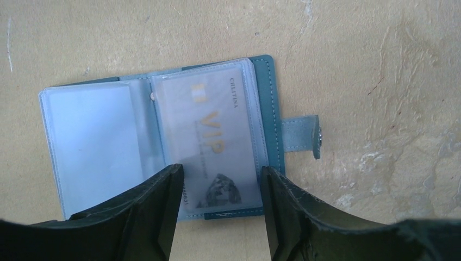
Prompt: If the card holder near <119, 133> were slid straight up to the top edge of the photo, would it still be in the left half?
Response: yes

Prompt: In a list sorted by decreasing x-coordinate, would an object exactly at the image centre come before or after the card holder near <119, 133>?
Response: before

